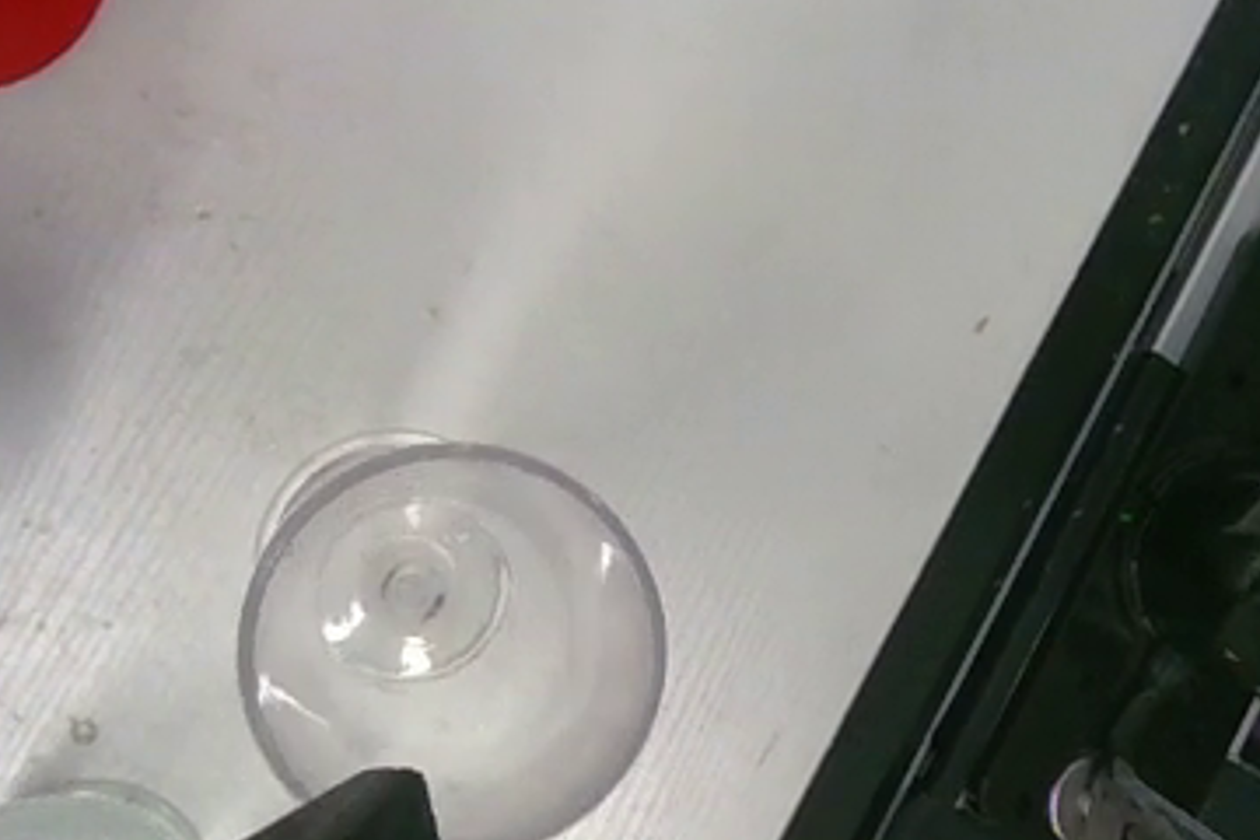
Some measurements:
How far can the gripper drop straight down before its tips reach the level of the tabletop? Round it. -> 0.26 metres
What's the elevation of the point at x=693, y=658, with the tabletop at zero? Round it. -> 0.00 metres
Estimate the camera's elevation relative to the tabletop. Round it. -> 0.40 metres
